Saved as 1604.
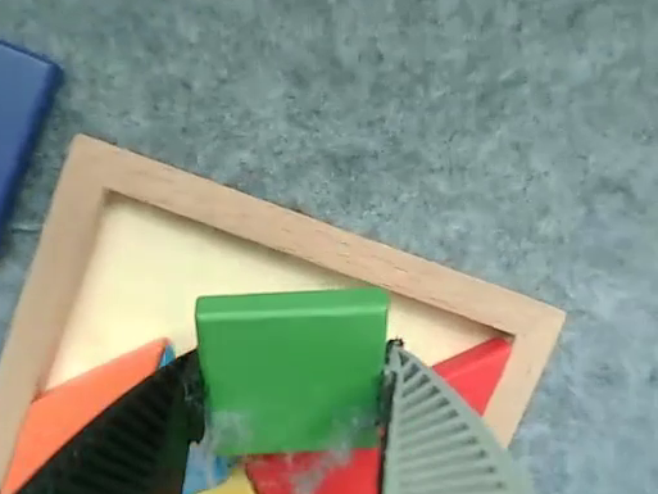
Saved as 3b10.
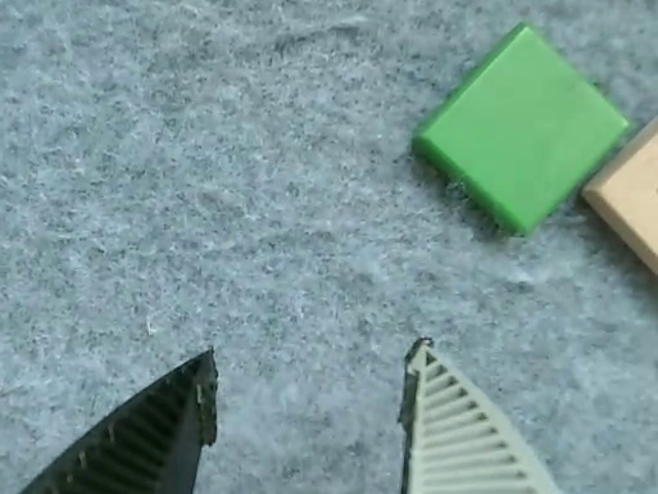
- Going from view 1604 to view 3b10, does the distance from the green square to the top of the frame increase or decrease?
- Decrease
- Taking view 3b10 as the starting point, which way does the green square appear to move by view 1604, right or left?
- Left
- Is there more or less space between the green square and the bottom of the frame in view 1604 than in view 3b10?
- Less
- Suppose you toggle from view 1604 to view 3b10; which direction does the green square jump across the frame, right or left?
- Right
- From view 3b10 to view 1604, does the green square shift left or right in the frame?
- Left
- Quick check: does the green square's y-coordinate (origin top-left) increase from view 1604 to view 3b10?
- No
